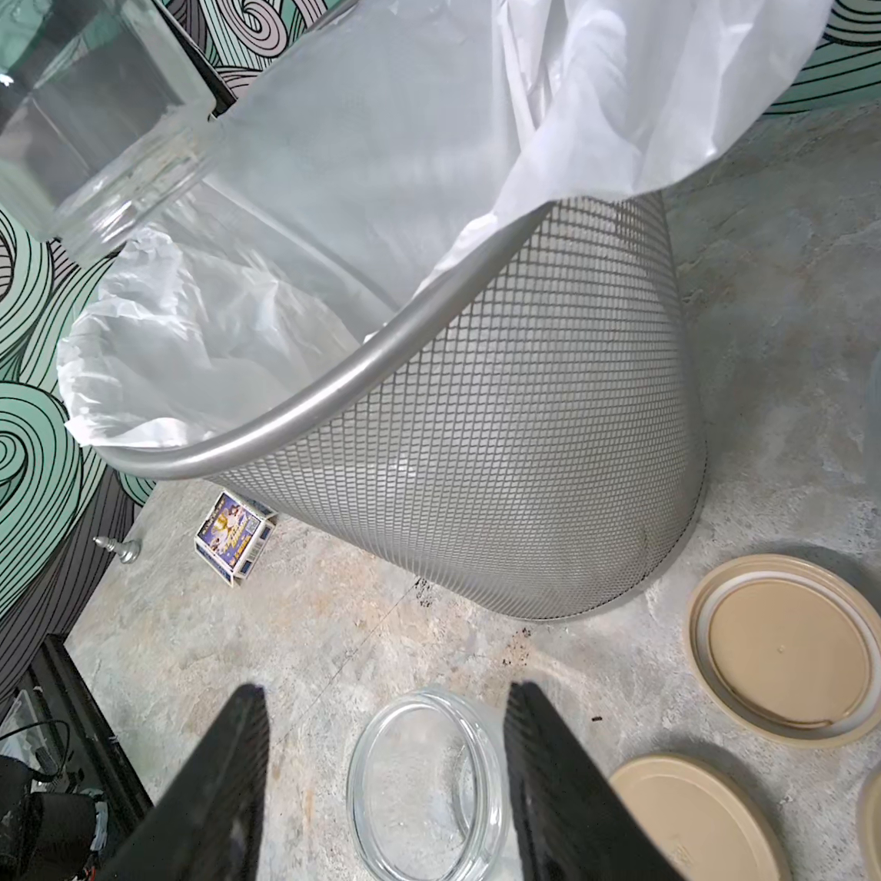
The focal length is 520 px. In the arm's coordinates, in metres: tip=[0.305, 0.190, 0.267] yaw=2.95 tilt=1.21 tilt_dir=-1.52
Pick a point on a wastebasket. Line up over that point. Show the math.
Wastebasket: at (496, 445)
Going straight down, the gripper lands at: (655, 809)
Error right in the image ≈ 0.014 m (measured parallel to the ground, though from here the point appears left of the landing spot)
Error up in the image ≈ 0.079 m
Image right, in the arm's axes = (cos(yaw), sin(yaw)) = (cos(2.95), sin(2.95)) = (-0.982, 0.190)
Image up, in the arm's axes = (-sin(yaw), cos(yaw)) = (-0.190, -0.982)
Move = error right × image right + error up × image up = 0.014 × (-0.982, 0.190) + 0.079 × (-0.190, -0.982) = (-0.029, -0.075) m
Target = tip + move = (0.305, 0.190) + (-0.029, -0.075) = (0.276, 0.115) m
Length of the move = √((-0.029)² + (-0.075)²) = 0.080 m
Lined up before the move (within 0.02 m)? 0.080 ≥ 0.02, so no
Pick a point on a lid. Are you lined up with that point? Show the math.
Lid: at (792, 656)
Going straight down, the gripper lands at: (655, 809)
Error right in the image ≈ 0.083 m
Error up in the image ≈ 0.056 m
Image right, in the arm's axes = (cos(yaw), sin(yaw)) = (cos(2.95), sin(2.95)) = (-0.982, 0.190)
Image up, in the arm's axes = (-sin(yaw), cos(yaw)) = (-0.190, -0.982)
Move = error right × image right + error up × image up = 0.083 × (-0.982, 0.190) + 0.056 × (-0.190, -0.982) = (-0.092, -0.039) m
Target = tip + move = (0.305, 0.190) + (-0.092, -0.039) = (0.213, 0.151) m
Length of the move = √((-0.092)² + (-0.039)²) = 0.100 m
Lined up (within 0.02 m)? 0.100 ≥ 0.02, so no
